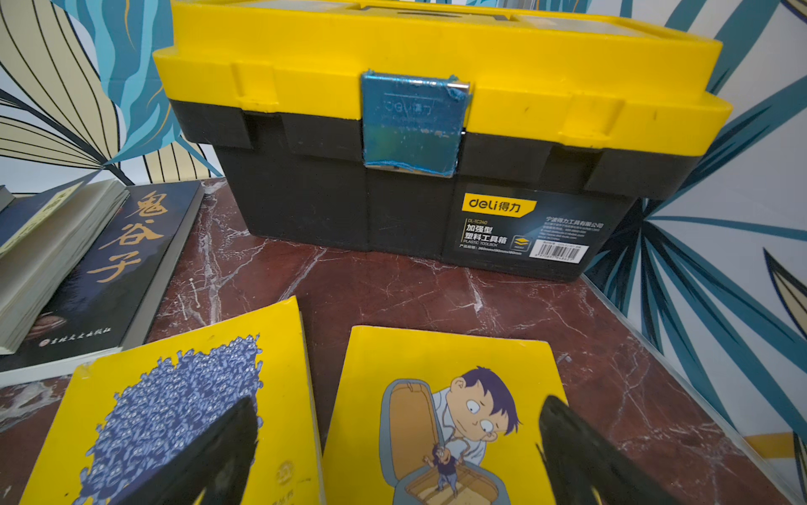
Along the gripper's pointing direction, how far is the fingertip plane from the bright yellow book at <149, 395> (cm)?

5.5

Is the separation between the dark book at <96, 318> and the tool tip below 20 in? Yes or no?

yes

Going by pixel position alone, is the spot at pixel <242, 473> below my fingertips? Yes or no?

yes

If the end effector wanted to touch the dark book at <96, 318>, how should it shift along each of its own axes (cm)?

21.9 left; 4.7 down; 9.9 forward

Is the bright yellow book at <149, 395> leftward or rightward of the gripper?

left

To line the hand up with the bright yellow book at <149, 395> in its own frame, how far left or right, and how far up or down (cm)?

15.3 left; 6.6 down

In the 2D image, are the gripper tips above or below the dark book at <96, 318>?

below

